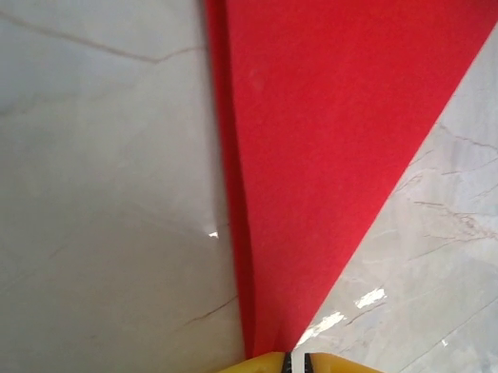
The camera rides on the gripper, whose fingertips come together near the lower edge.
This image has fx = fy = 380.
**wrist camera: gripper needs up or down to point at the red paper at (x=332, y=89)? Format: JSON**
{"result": "up"}

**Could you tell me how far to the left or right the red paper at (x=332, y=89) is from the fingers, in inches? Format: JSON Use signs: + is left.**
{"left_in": -0.3}

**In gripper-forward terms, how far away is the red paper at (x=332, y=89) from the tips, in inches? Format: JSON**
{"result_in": 0.7}

